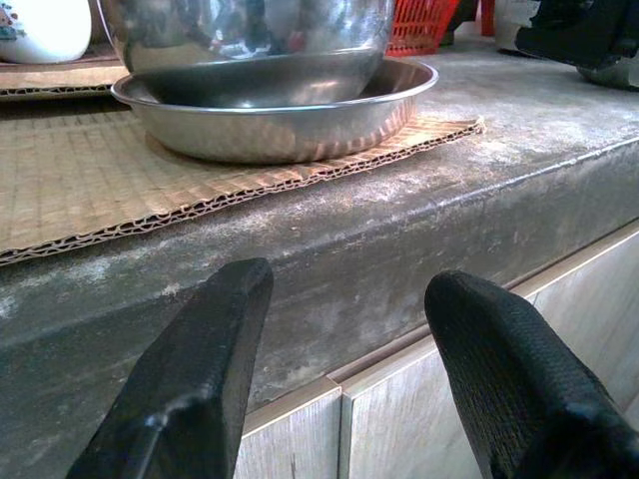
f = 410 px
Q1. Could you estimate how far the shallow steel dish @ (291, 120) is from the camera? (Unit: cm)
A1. about 15.5 cm

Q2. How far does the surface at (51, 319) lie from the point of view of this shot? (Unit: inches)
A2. about 4.4 in

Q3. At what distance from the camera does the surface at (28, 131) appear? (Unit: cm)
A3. about 22.8 cm

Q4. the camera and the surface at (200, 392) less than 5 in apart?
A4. yes

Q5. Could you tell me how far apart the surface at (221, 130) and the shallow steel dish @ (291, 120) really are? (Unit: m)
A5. about 0.029 m

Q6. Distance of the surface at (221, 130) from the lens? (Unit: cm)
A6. about 16.1 cm

